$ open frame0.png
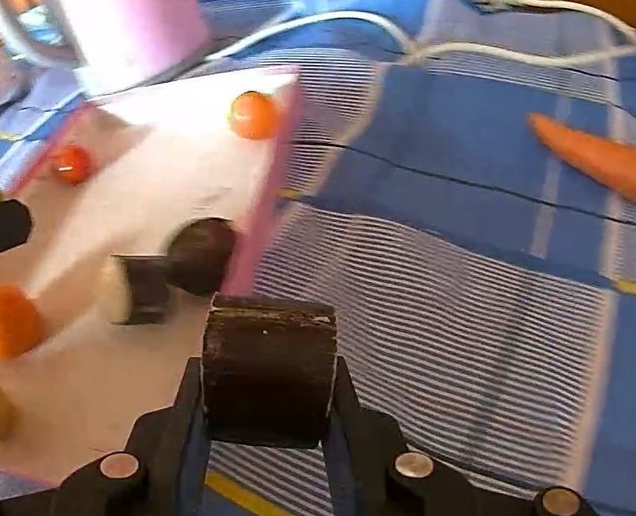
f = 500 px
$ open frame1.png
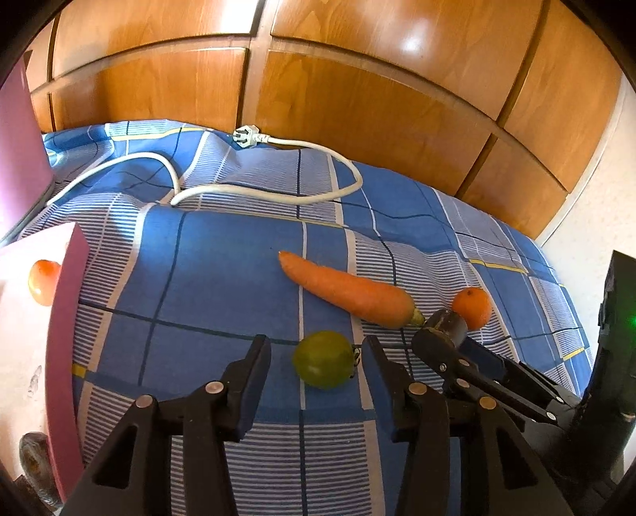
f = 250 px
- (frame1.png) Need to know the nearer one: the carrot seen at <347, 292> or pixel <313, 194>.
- The carrot seen at <347, 292>
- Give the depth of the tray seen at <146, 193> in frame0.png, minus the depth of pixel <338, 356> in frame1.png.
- 18.5 cm
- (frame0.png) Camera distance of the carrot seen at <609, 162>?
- ~24.4 cm
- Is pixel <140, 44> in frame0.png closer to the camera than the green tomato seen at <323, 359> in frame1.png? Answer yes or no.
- No
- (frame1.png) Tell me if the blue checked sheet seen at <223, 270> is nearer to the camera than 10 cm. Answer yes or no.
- No
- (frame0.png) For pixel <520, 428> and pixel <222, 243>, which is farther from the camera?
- Pixel <222, 243>
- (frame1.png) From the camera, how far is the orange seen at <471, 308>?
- ~17.3 cm
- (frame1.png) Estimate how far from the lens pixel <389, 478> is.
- ~10.3 cm
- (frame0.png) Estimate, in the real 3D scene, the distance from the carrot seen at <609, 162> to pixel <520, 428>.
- ~16.3 cm
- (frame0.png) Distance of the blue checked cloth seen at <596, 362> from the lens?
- ~18.6 cm
